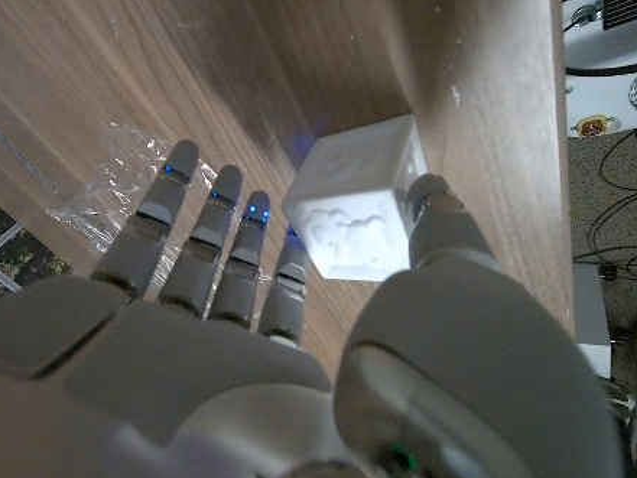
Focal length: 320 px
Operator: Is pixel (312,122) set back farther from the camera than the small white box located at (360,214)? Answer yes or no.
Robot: Yes.
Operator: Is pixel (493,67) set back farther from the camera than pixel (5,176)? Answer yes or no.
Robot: No.
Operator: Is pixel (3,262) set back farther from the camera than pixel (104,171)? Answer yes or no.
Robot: Yes.
